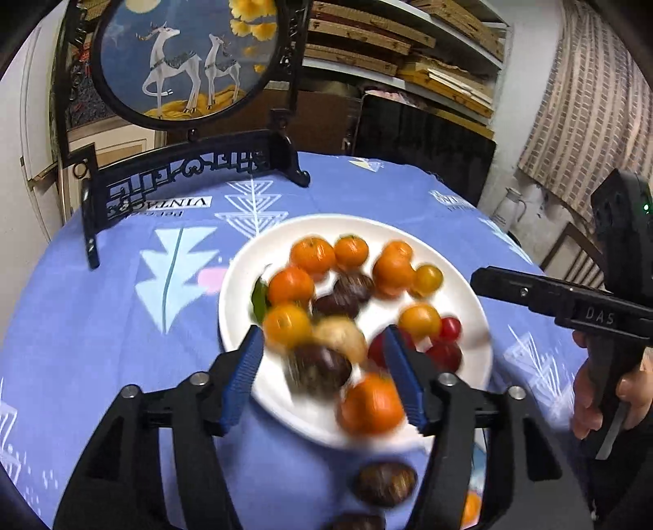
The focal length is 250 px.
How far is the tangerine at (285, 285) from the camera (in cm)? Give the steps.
Physical size ≈ 3.8 cm
Edges: (268, 285), (314, 287)
Apparent size = √((314 − 268)² + (287 − 285)²) = 46 px
Distance = focal length × physical size ÷ apparent size = 250 × 3.8 ÷ 46 = 20.7 cm
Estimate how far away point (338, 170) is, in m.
0.549
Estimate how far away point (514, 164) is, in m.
1.164
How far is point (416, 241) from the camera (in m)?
0.301
